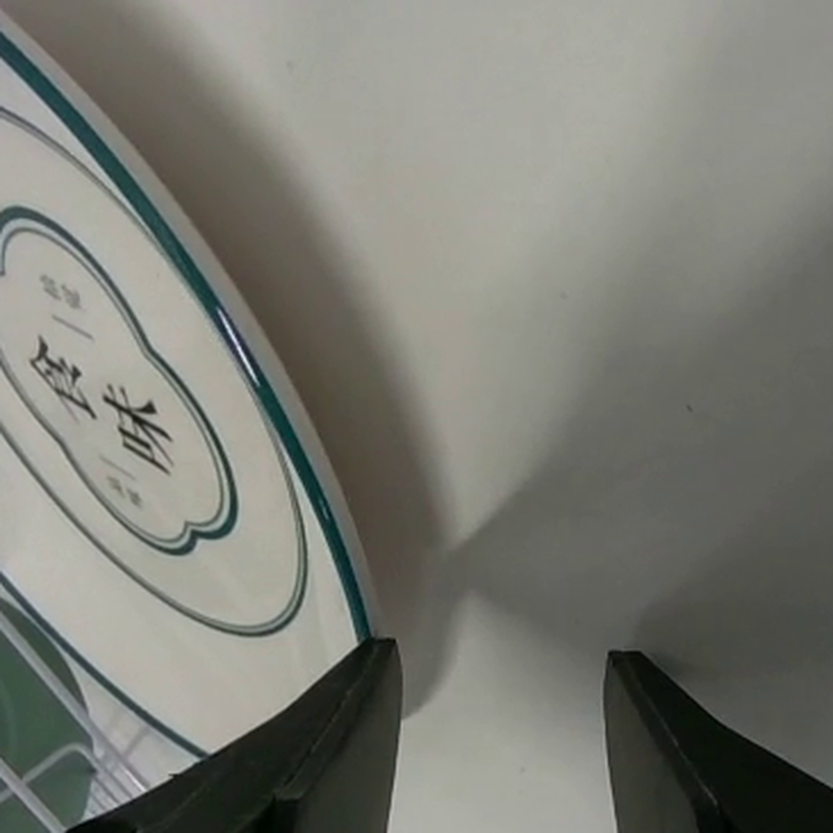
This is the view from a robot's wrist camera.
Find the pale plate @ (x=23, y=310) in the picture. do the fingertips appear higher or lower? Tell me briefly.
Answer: In the picture, the fingertips appear lower than the pale plate @ (x=23, y=310).
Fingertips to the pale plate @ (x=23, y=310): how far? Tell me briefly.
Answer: 13.5 cm from the fingertips.
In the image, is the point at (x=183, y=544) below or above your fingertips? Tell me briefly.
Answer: The point at (x=183, y=544) appears above the fingertips in the image.
